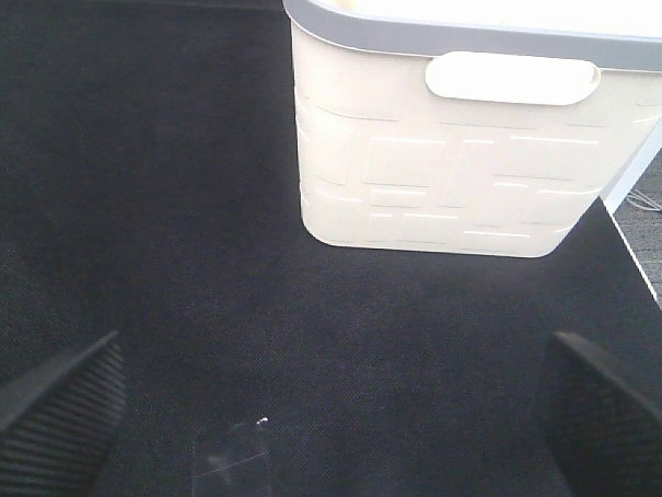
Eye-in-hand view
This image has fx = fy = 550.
What's the z-distance of the cream plastic bin at (455,160) from the camera?
a: 341 millimetres
b: 718 millimetres
Answer: a
Along the viewing direction, how far away is point (38,289)?
a: 379 millimetres
b: 816 millimetres
c: 176 millimetres
d: 1758 millimetres
Answer: a
Tell me the distance from the viewpoint to point (378,151).
a: 553 millimetres
b: 338 millimetres
c: 1481 millimetres
d: 905 millimetres
Answer: b
How far does point (38,289) sit from point (378,151)?
a: 248 millimetres
b: 157 millimetres
Answer: a
